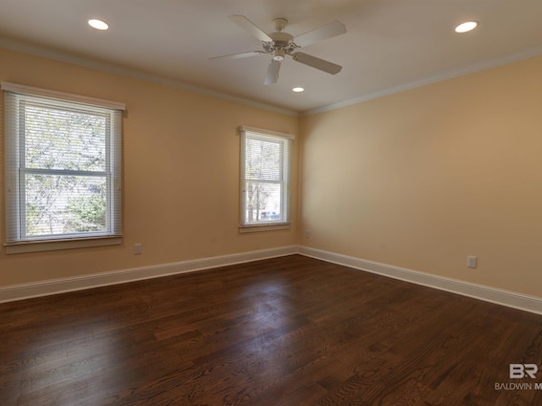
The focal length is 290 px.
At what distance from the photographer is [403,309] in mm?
2982

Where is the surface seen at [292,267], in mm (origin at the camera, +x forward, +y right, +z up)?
(4516, 328, -1019)

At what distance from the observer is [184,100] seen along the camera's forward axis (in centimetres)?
408

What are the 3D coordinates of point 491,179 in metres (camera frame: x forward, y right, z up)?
(3.26, 2.48, 0.27)

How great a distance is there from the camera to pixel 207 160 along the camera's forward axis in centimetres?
434

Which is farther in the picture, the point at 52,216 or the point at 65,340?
the point at 52,216

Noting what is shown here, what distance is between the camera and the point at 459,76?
3486 millimetres

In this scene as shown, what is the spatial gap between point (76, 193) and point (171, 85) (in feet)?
6.08

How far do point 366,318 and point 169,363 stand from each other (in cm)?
179

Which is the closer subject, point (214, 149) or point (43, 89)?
point (43, 89)

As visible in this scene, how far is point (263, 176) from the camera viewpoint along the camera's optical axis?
510 cm

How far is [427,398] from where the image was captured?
1.70 m

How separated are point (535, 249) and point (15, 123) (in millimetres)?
5524

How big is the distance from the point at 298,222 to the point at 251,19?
12.2 ft

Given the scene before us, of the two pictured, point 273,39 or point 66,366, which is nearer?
point 66,366

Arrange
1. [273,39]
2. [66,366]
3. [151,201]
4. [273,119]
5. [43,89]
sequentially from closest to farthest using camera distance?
[66,366], [273,39], [43,89], [151,201], [273,119]

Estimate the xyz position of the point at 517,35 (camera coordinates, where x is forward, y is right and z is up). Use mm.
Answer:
(2717, 2304, 1564)

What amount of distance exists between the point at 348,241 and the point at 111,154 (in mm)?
3671

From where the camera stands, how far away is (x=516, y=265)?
123 inches

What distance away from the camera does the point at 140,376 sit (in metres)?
1.83

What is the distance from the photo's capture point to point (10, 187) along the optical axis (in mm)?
2946

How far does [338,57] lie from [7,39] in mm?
3430

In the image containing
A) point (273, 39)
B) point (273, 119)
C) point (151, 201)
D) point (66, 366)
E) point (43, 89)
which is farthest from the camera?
point (273, 119)
